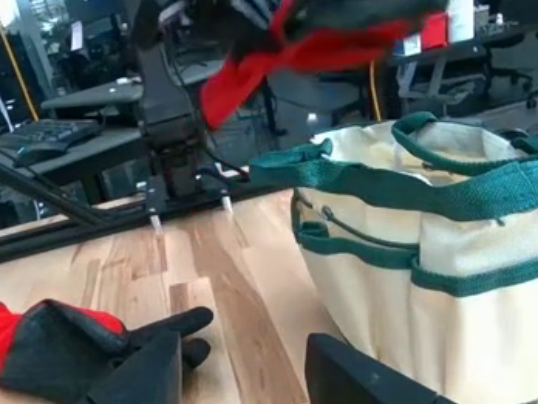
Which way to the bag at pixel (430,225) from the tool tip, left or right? Right
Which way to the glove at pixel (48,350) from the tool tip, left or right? Left
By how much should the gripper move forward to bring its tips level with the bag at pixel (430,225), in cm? 12.9 cm
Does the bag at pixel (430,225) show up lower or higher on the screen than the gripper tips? Higher
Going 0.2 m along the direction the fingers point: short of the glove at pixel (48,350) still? Yes
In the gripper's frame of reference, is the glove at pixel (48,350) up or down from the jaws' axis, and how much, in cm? Down 15.9 cm
